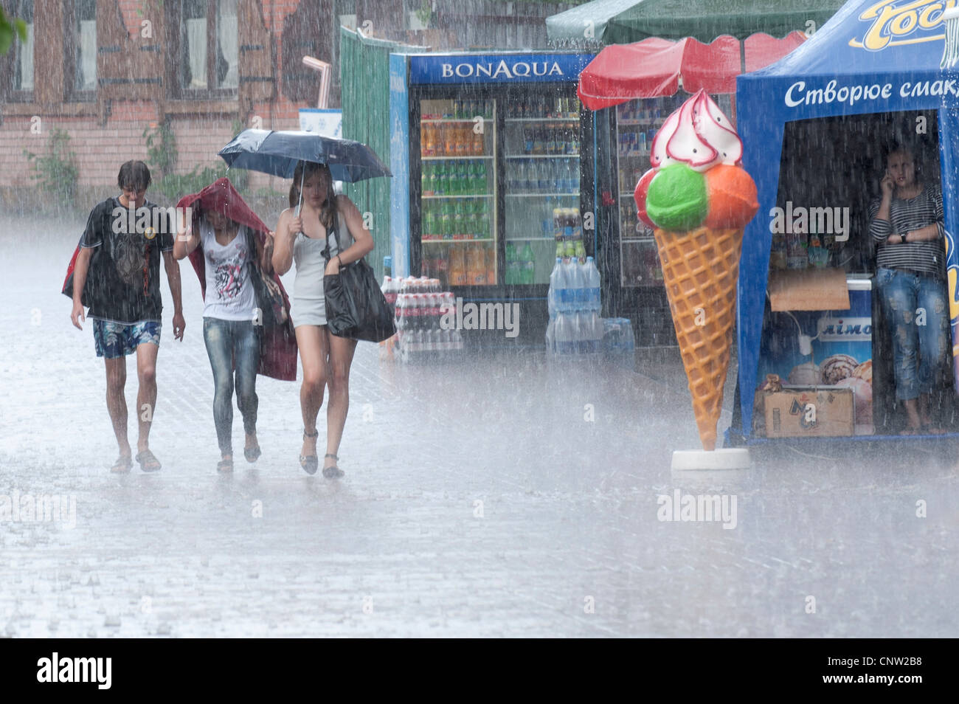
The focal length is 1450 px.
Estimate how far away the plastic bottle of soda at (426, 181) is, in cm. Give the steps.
Endpoints: (426, 162), (427, 196)
Physical size ≈ 36.2 cm
Apparent size = √((427 − 426)² + (196 − 162)²) = 34 px
Distance from the camera = focal length × physical size / apparent size = 1450 × 36.2 / 34 = 1543.8 cm
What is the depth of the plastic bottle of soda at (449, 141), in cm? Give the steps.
Endpoints: (449, 121), (449, 156)
Physical size ≈ 36.6 cm
Apparent size = 156 − 121 = 35 px
Distance from the camera = focal length × physical size / apparent size = 1450 × 36.6 / 35 = 1516.3 cm
